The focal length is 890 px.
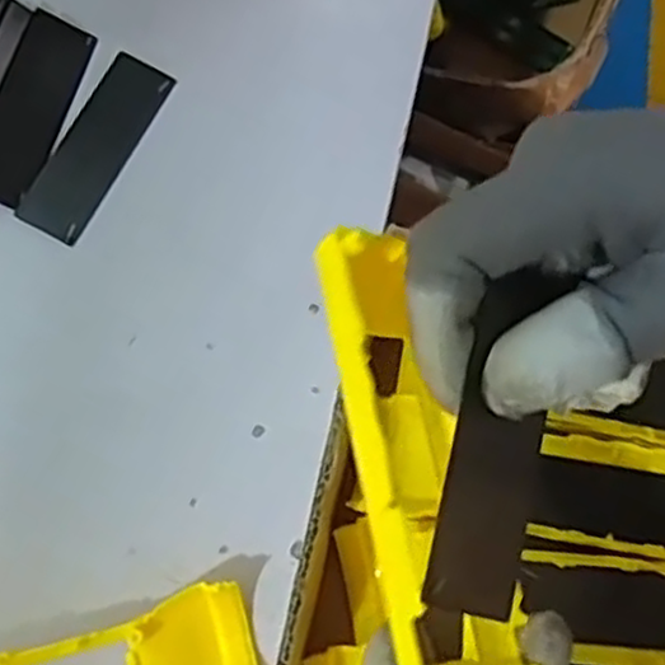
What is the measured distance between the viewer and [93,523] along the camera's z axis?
36.9cm

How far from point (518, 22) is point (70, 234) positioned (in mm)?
394

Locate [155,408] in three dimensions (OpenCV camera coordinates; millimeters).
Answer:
(-75, 32, 381)

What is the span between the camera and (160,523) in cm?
37.1

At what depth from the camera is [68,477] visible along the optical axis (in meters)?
0.373

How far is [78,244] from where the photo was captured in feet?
1.304

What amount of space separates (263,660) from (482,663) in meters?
0.144

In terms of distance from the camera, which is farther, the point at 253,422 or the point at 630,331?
the point at 253,422

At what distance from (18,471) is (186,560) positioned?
0.262 feet

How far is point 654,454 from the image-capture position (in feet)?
1.217

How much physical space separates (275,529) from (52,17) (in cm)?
25.7

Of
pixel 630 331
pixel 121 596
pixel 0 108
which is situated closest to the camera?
pixel 630 331

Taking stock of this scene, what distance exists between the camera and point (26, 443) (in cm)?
37.6

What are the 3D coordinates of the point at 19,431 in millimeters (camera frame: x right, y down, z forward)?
(-132, 42, 376)

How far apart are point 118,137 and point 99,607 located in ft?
0.678

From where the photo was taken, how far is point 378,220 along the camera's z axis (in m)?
0.401

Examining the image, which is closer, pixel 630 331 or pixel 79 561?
pixel 630 331

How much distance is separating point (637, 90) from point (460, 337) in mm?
919

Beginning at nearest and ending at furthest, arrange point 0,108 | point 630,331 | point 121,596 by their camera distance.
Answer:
point 630,331 → point 121,596 → point 0,108

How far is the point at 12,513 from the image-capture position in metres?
0.371

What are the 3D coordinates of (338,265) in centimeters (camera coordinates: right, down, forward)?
(0.2, -1.9, 24.5)

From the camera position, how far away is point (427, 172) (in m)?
0.708
